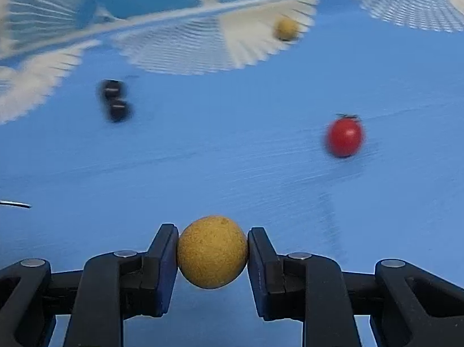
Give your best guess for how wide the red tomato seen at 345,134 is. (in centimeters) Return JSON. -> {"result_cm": 3.1}
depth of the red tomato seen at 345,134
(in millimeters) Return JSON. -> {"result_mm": 341}
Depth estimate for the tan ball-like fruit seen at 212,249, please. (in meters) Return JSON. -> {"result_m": 0.129}
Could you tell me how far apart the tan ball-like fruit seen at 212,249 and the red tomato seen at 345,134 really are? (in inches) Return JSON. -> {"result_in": 9.5}
